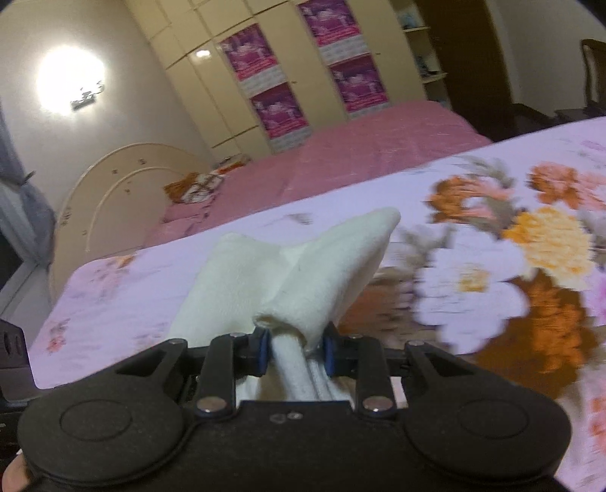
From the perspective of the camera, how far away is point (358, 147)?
1353 mm

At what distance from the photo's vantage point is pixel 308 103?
2.205 meters

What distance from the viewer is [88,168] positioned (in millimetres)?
1326

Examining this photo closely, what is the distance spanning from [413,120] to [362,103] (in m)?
0.942

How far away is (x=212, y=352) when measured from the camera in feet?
0.277

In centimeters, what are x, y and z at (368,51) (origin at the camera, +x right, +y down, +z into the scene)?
(57.4, -170.1, 182.6)

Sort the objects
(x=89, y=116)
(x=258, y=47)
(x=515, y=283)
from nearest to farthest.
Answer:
(x=515, y=283) < (x=89, y=116) < (x=258, y=47)

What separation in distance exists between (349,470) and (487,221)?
0.338 meters

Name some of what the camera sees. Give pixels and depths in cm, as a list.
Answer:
- floral sheet (492, 265): 24.1 cm
- cream headboard (121, 189): 150.2 cm

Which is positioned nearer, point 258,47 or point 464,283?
point 464,283

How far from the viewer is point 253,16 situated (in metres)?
1.707

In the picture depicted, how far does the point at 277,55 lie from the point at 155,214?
1628mm

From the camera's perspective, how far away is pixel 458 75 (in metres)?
2.079

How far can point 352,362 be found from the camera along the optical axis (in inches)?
3.65

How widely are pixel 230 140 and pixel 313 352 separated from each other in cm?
274.3

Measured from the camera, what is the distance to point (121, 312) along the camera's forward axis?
50.7 cm

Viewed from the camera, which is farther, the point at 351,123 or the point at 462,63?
the point at 462,63

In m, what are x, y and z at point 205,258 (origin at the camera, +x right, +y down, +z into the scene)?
(-0.178, 0.001, 0.521)
